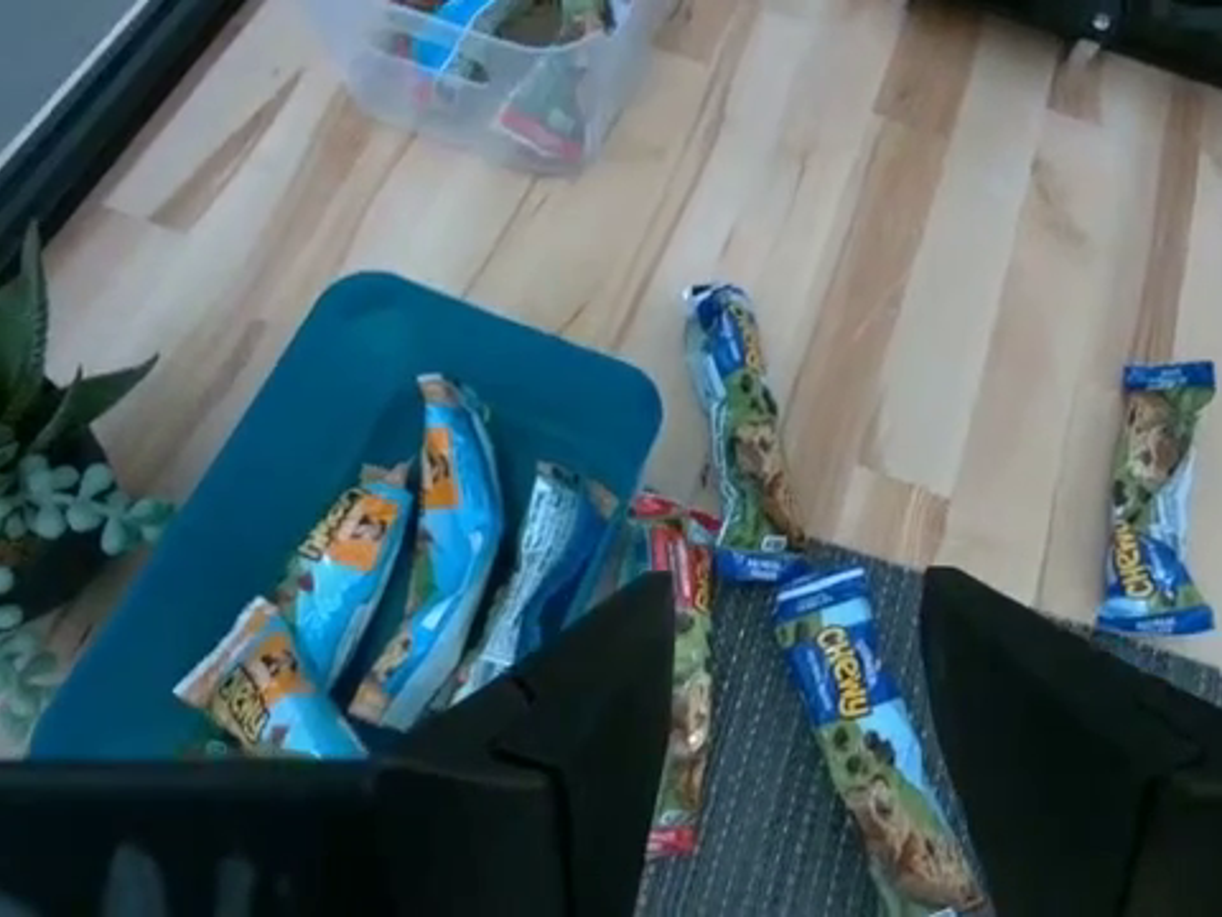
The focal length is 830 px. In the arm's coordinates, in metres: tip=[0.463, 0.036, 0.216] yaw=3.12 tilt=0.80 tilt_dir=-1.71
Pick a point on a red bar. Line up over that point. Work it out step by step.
Red bar: pixel (693, 643)
Going straight down, the gripper lands at: (688, 764)
Offset right in the image ≈ 0.001 m
Offset up in the image ≈ 0.040 m
Image right, in the arm's axes = (cos(yaw), sin(yaw)) = (cos(3.12), sin(3.12)) = (-1.000, 0.022)
Image up, in the arm's axes = (-sin(yaw), cos(yaw)) = (-0.022, -1.000)
Move = offset right * image right + offset up * image up = 0.001 * (-1.000, 0.022) + 0.040 * (-0.022, -1.000) = (-0.002, -0.040) m
Goal = tip + move = (0.463, 0.036) + (-0.002, -0.040) = (0.461, -0.004) m
Length of the move = sqrt((-0.002)^2 + (-0.040)^2) = 0.040 m
Lined up before moving (within 0.02 m)? 0.040 >= 0.02, so no
